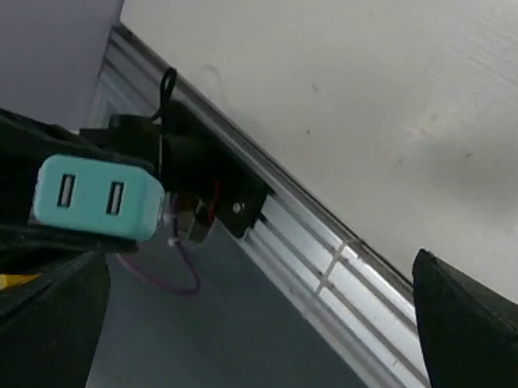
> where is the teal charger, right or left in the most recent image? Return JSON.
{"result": "left"}
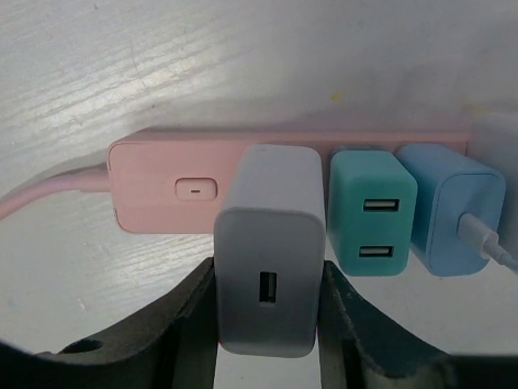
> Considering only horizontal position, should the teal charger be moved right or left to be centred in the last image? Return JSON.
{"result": "left"}
